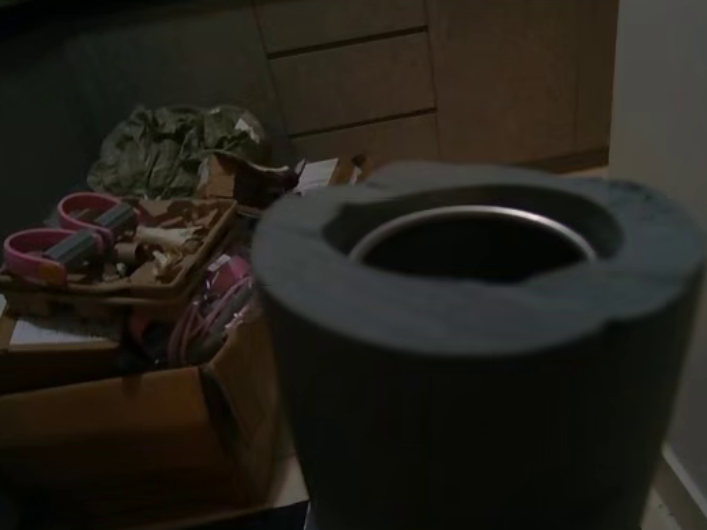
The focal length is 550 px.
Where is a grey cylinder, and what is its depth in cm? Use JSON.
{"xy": [481, 324], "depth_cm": 5.4}
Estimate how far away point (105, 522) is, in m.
0.915
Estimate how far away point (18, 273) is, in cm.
79.3
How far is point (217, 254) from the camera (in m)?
0.924
